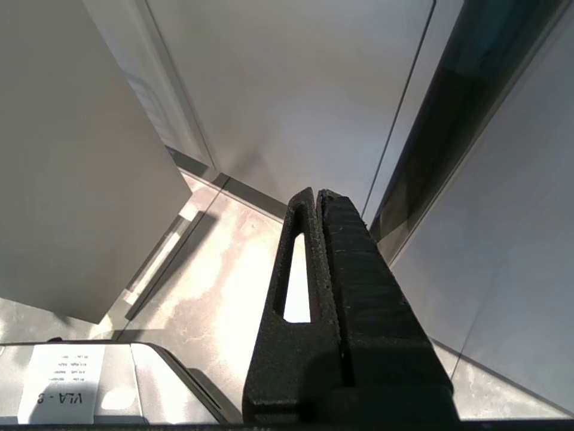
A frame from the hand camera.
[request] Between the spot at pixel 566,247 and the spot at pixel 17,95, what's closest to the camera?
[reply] The spot at pixel 566,247.
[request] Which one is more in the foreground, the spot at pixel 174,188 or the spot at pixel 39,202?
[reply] The spot at pixel 39,202.
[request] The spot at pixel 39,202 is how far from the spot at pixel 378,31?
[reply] About 40.9 centimeters.
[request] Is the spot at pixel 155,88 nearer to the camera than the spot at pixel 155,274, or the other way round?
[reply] The spot at pixel 155,88.
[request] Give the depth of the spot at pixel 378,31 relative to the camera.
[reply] About 31.6 centimeters.
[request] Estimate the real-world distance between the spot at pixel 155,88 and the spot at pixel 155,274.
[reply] About 38.3 centimeters.
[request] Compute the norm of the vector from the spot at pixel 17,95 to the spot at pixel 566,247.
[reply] About 51.1 centimeters.
